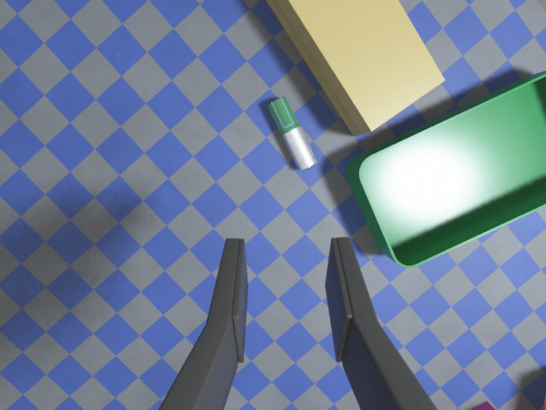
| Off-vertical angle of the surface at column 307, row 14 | 90° |
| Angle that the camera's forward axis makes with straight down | 8° |
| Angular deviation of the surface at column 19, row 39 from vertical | 90° |
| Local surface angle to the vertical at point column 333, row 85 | 0° |
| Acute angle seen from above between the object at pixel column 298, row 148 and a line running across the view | 63° |
